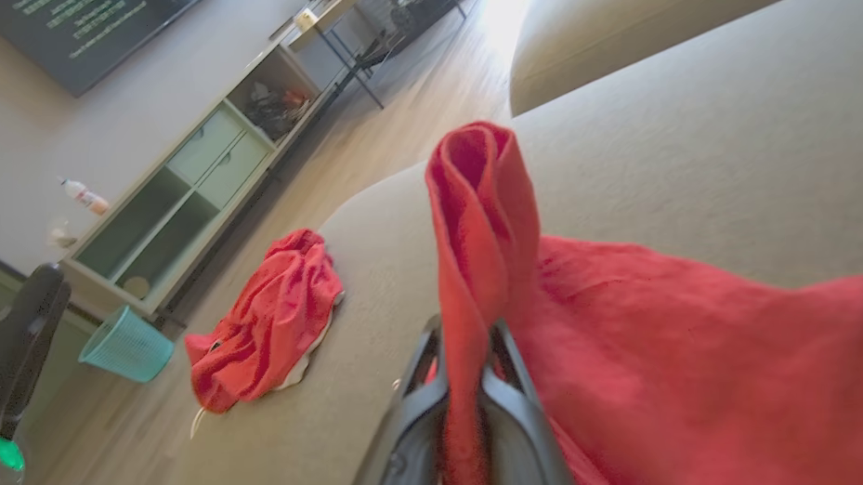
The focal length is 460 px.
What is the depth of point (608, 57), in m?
0.557
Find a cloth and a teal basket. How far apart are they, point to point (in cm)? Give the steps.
Cloth: at (699, 378), depth ≈ 15.0 cm
Teal basket: at (127, 347), depth ≈ 166.5 cm
Difference across the image ≈ 131.0 cm
Depth difference = 166.5 - 15.0 = 151.5 cm
Distance = √(difference across the image² + depth difference²) = √(131.0² + 151.5²) = 200.3 cm
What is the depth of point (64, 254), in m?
1.783
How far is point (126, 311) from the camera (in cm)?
168.7
